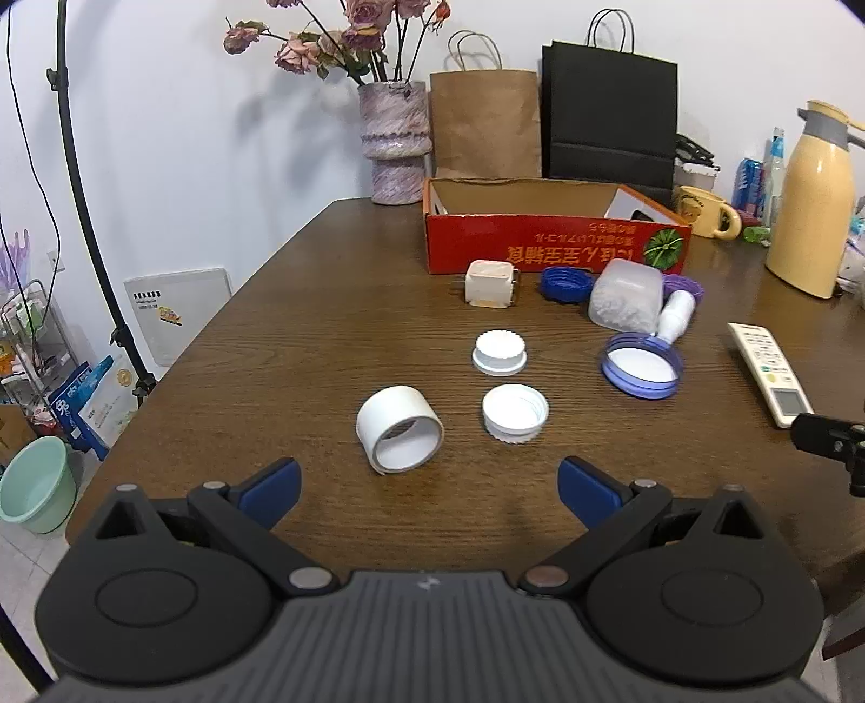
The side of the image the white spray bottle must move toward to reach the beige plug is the left.
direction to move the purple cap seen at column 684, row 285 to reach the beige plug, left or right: left
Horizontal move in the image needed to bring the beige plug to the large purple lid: right.
